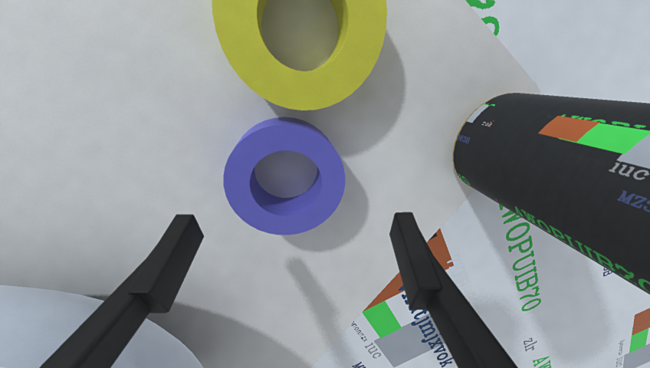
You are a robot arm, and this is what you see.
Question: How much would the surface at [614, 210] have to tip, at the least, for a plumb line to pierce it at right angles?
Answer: 90°

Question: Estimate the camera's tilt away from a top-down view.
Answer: 25°

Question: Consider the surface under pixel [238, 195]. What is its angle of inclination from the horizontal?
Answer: 0°

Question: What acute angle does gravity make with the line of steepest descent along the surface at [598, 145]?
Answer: 0°

